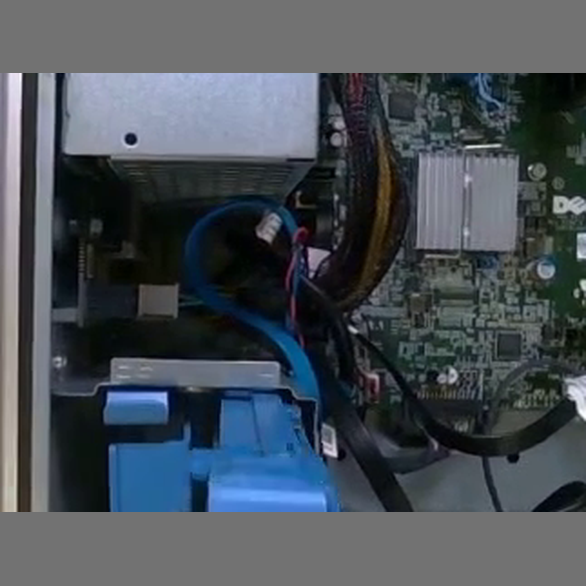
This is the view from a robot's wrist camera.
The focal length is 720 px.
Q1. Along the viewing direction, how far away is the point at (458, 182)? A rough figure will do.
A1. 0.32 m

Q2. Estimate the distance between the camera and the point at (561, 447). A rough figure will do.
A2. 0.35 m

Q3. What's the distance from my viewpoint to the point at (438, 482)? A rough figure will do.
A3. 0.34 m

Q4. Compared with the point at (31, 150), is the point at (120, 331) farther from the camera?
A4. Yes

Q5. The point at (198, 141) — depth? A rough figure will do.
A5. 0.17 m

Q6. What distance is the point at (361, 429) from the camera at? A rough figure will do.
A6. 0.23 m

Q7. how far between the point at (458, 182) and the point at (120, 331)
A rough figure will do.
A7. 0.17 m

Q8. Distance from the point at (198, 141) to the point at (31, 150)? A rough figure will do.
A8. 0.04 m

